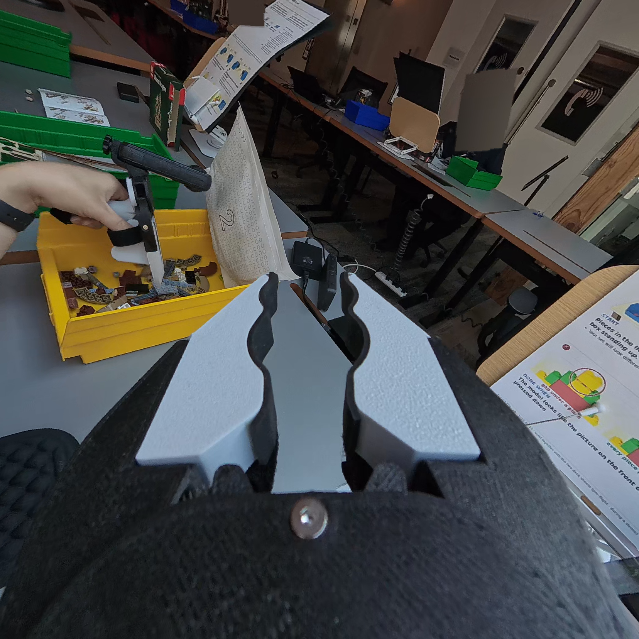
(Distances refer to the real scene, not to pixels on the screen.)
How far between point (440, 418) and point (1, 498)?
0.40 metres

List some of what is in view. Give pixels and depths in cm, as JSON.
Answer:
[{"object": "white paper bag", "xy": [240, 220], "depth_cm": 47.4}, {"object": "yellow bin", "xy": [136, 328], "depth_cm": 39.7}, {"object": "instruction sheet", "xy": [605, 412], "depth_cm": 34.2}, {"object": "grey table", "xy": [4, 372], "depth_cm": 36.3}, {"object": "green bin", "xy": [64, 139], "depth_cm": 61.1}]

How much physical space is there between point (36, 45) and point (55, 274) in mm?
1098

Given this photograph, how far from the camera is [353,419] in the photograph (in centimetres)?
7.3

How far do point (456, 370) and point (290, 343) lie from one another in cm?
46.9

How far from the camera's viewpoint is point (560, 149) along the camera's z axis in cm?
345.4

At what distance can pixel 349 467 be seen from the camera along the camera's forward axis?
0.42m

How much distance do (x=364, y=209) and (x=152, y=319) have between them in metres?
3.00

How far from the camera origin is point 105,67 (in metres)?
1.21

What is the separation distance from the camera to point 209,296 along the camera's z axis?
16.71 inches

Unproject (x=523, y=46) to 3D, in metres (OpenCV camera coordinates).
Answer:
(2.354, -3.155, 3.447)

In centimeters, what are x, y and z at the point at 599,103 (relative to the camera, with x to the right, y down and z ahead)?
(289.9, -224.7, 315.2)

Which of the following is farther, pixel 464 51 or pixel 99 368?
pixel 464 51

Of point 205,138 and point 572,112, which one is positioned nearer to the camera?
point 205,138

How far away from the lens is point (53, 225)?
426 millimetres

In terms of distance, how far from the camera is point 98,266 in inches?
19.79

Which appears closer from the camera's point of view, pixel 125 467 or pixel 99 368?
pixel 125 467

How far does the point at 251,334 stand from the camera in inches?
3.78
